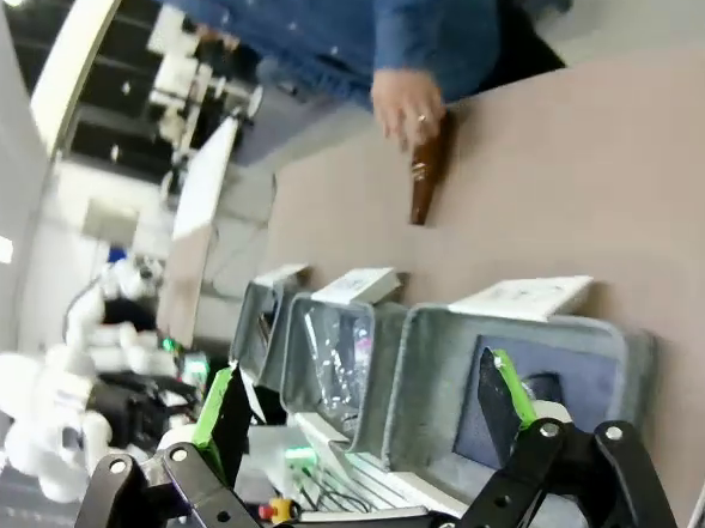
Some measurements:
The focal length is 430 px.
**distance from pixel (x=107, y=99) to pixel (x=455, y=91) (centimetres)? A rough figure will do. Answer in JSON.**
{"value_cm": 531}

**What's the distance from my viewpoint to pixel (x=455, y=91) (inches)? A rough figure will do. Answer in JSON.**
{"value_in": 28}

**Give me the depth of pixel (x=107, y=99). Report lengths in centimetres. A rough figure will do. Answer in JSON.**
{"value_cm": 457}

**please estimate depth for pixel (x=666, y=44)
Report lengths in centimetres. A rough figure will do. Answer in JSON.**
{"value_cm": 104}

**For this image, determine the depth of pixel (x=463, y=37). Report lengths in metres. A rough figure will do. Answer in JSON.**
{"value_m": 0.64}

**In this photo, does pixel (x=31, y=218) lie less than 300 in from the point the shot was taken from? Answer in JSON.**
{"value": true}

